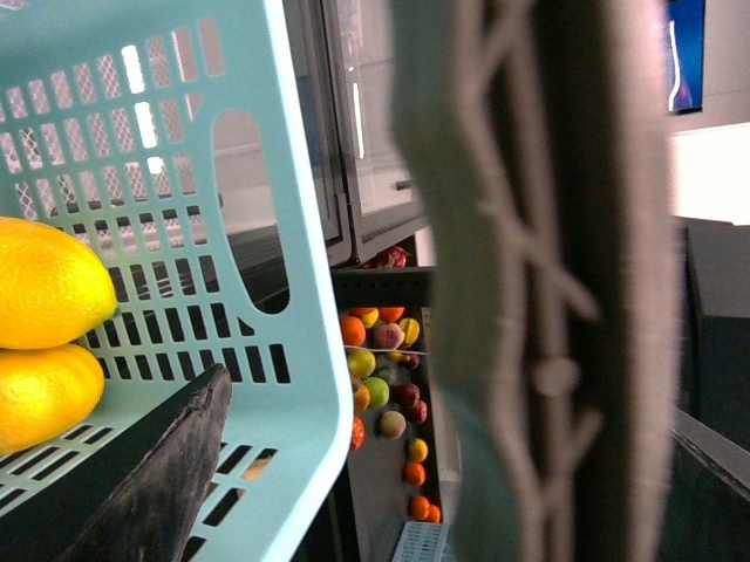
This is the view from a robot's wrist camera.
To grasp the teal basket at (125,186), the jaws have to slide left.
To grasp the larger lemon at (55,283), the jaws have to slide left.
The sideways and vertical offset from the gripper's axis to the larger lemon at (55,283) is 0.167 m to the left and 0.045 m down.
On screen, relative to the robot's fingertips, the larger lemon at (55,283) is higher.
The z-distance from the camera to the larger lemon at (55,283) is 0.231 m.
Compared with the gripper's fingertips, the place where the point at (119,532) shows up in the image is lower.
